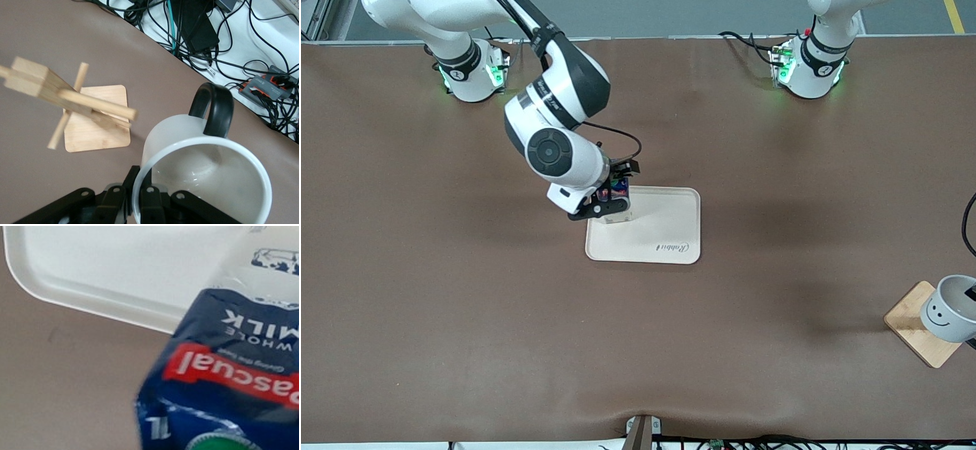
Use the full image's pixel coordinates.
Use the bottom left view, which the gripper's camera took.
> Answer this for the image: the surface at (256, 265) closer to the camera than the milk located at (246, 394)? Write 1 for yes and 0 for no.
0
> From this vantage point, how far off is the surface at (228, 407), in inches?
Its depth is about 5.4 in.
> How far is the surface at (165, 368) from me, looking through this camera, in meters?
The depth is 0.154 m.
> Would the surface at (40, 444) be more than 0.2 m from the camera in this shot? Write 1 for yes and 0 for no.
1
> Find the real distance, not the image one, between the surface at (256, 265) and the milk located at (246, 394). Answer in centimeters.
Close to 10.2 cm.
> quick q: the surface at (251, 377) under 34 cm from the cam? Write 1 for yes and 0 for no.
1
